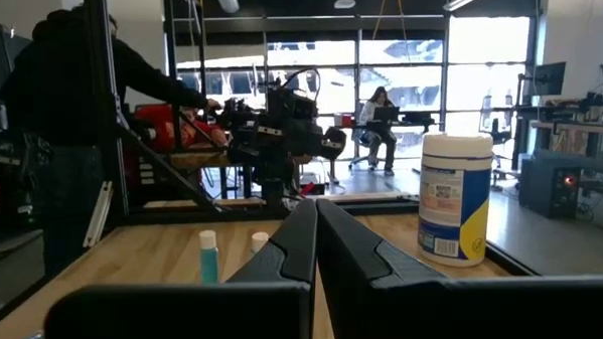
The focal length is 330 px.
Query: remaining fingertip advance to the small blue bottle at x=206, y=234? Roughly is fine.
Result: 0.31 m.
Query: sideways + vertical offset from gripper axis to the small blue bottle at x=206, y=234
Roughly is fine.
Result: 0.13 m to the left / 0.21 m down.
